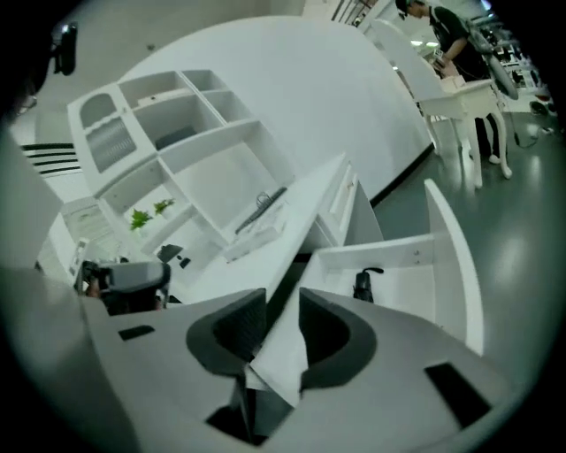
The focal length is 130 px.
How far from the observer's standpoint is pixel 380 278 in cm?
26.4

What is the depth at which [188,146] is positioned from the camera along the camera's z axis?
496 millimetres

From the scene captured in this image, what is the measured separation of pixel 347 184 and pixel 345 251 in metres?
0.34

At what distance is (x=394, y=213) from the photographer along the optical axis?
1079 mm

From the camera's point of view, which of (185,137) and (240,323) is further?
(185,137)

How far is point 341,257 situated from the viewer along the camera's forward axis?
336mm

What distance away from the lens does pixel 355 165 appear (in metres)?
1.08

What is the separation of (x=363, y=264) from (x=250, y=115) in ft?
3.45

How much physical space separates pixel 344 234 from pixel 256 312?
1.269 feet

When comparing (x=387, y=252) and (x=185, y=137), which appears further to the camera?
(x=185, y=137)

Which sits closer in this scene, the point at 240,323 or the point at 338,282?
the point at 240,323

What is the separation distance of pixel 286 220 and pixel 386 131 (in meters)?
1.59

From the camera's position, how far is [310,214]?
309mm

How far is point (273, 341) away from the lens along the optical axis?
23.1cm

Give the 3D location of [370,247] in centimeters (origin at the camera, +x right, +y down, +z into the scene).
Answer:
(20.0, 5.2, 27.0)

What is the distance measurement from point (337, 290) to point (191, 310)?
349mm

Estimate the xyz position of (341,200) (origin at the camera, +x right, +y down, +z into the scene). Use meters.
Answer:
(0.210, -0.087, 0.452)

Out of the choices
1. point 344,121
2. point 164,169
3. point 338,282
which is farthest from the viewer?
point 344,121

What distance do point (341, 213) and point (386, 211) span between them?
1.14 meters

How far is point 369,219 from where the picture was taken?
2.670 feet

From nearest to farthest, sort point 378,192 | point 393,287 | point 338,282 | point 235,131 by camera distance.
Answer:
point 393,287
point 338,282
point 235,131
point 378,192

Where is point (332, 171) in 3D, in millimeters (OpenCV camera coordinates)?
(203, -217, 504)

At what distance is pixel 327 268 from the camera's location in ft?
1.27
